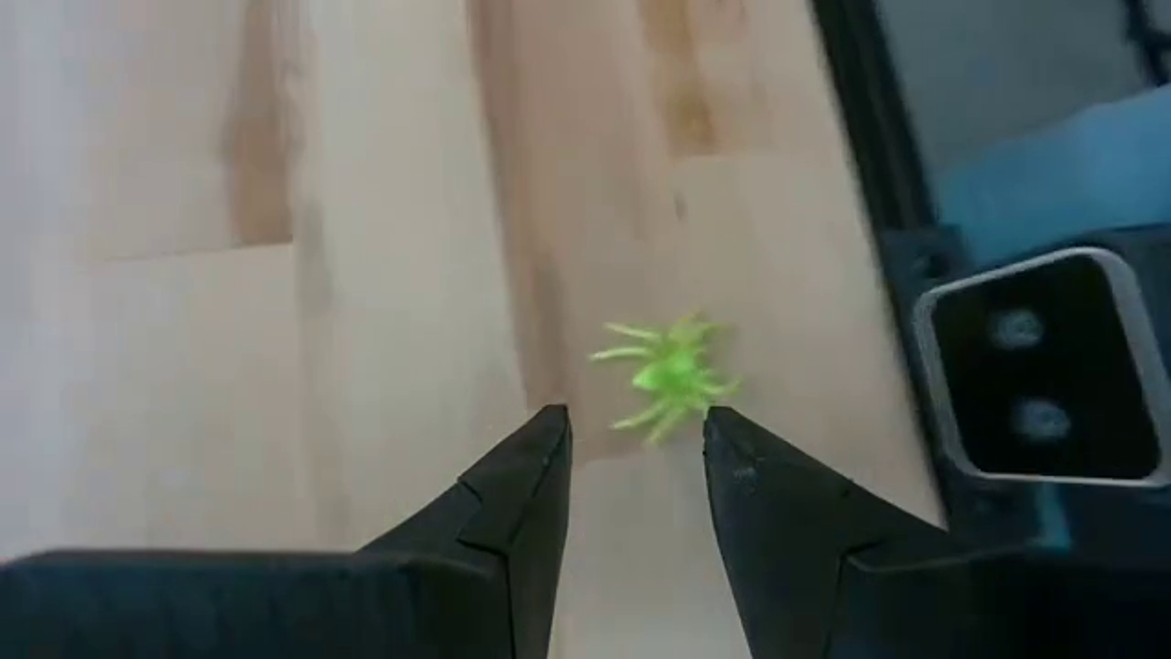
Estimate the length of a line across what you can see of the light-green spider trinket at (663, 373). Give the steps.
True size ≈ 2.4 cm
Endpoints: (649, 325), (679, 425)
Size in pixels = √((679 - 649)² + (425 - 325)²) = 104 px
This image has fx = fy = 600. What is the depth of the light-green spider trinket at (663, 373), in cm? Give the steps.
Depth = focal length × true size / size in pixels = 600 × 2.4 / 104 = 13.8 cm
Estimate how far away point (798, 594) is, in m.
0.07
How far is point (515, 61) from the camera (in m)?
0.15
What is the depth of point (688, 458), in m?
0.14
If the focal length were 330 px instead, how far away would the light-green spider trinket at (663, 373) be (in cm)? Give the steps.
Depth = focal length × true size / size in pixels = 330 × 2.4 / 104 = 7.6 cm
